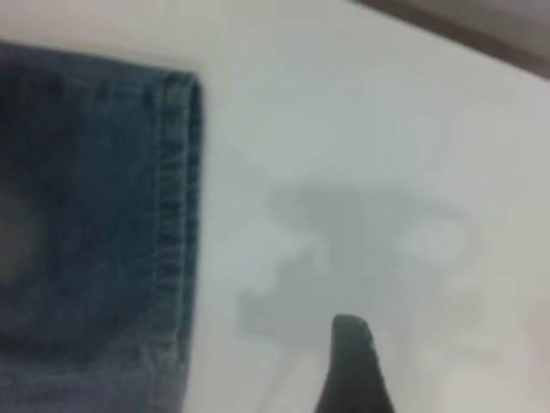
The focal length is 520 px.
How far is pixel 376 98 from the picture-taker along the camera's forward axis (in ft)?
1.20

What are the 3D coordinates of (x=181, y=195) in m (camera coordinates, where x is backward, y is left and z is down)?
(-0.347, 0.059, -0.010)

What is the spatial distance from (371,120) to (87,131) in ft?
0.63

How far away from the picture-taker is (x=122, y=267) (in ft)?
1.11

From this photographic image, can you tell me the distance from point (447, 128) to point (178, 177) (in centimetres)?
19.1

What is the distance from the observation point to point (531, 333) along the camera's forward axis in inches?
14.52

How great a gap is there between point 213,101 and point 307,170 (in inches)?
3.13

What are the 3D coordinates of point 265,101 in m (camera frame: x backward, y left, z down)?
(-0.360, 0.003, -0.075)

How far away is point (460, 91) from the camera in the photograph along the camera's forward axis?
1.224 feet

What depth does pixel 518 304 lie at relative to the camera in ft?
1.21

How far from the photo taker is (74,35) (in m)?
0.35

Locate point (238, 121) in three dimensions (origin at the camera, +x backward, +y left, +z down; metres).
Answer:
(-0.358, 0.022, -0.061)

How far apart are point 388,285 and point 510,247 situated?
0.09m

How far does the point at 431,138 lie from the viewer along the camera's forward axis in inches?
14.53

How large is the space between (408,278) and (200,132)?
174 mm

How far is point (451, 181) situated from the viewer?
14.52 inches

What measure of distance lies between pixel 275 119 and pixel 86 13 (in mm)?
144

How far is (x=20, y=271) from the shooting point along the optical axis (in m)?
0.33
